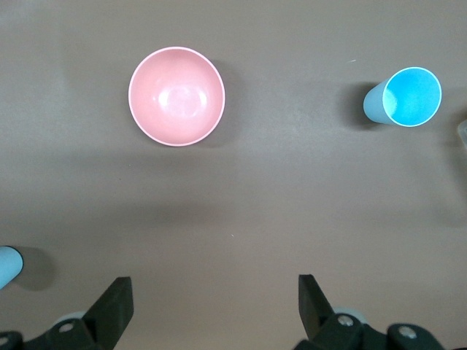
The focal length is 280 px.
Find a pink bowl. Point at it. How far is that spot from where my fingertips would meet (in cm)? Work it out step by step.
Where the fingertips would meet: pixel (216, 278), depth ≈ 16.4 cm
Pink bowl: pixel (176, 97), depth ≈ 43.1 cm
Forward = object depth − fingertip depth = 43.1 − 16.4 = 26.7 cm
Right of the fingertips ≈ -7.8 cm
Down from the fingertips ≈ -18.0 cm
Distance = √(forward² + right² + down²) = √(26.7² + (-7.8)² + (-18.0)²) = 33.1 cm
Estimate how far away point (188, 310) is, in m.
0.491
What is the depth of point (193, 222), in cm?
47.0
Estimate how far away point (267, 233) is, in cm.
47.2
